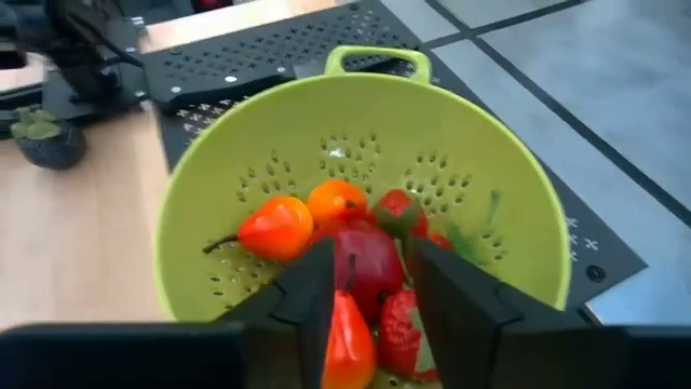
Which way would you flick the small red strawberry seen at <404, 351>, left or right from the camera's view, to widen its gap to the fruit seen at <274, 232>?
Right
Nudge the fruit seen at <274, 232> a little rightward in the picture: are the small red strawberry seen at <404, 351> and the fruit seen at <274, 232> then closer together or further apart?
Closer together
